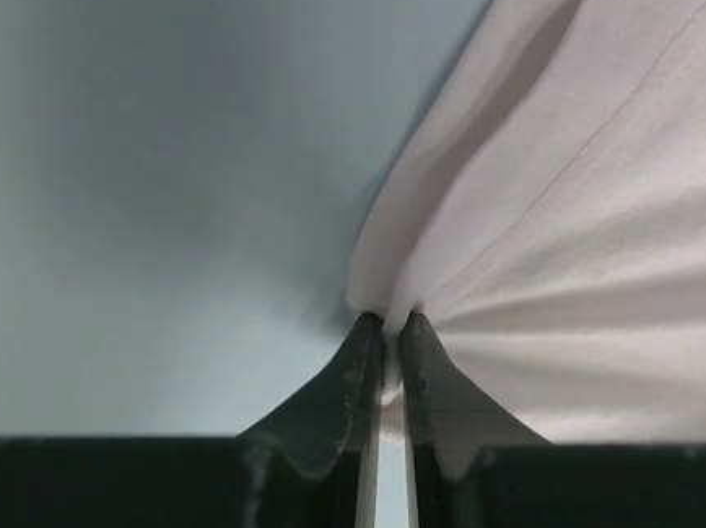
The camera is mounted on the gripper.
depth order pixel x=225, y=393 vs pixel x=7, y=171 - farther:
pixel x=225, y=393
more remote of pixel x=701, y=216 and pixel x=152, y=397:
pixel x=152, y=397
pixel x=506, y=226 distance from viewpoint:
0.142 m
